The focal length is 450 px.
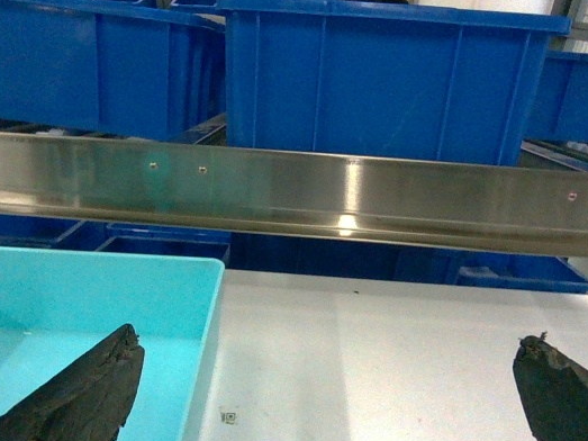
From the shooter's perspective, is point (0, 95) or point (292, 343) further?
point (0, 95)

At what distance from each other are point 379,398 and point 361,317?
0.118 meters

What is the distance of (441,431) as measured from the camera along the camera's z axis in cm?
39.9

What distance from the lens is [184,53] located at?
0.614 metres

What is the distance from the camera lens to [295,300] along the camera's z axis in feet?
1.809

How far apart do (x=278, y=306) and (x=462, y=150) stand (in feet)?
0.906

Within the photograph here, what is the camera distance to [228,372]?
44.1 cm

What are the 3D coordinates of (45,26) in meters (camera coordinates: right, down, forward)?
(-0.333, -0.260, 0.605)

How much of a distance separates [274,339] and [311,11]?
0.339 meters

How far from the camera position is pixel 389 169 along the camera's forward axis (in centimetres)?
49.7

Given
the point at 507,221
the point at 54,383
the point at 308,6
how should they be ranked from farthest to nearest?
the point at 507,221
the point at 308,6
the point at 54,383

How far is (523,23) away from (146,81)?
464 millimetres

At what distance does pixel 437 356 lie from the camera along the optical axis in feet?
1.591

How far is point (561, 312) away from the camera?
57.3 cm

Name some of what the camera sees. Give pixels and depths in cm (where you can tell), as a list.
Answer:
- small sticker [228,416]: 39.6 cm
- bin [201,332]

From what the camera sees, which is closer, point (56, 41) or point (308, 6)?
point (308, 6)

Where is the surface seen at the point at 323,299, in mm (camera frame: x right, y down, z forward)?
(36, 99, 558)

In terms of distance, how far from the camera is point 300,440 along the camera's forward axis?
38.1cm
